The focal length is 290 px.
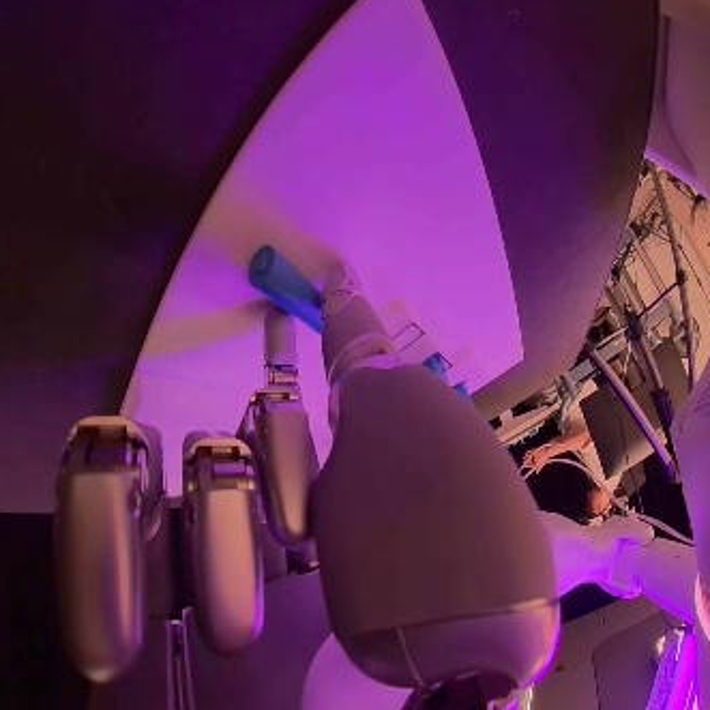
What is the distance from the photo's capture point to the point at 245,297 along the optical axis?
0.12m

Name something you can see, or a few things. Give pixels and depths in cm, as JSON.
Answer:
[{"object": "small blue peg", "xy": [275, 275], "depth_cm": 10.8}]

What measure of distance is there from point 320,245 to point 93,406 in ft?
0.51

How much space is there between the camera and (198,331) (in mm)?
124

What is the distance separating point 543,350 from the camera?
397 millimetres

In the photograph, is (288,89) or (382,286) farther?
(382,286)

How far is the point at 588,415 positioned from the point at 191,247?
1576mm

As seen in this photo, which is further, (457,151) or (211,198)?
(457,151)

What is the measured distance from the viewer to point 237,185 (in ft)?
0.28

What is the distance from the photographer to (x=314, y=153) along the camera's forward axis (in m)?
0.09

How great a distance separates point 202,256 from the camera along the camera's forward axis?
0.323 ft

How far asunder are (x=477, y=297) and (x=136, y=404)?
0.772 feet

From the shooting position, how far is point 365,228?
122 mm

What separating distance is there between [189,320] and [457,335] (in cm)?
19.8

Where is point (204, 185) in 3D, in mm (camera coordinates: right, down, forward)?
(-49, -47, 84)

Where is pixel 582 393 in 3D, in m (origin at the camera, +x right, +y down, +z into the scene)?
(1.112, 0.114, 1.166)

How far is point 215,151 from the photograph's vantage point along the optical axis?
78mm

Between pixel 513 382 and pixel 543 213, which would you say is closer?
pixel 543 213
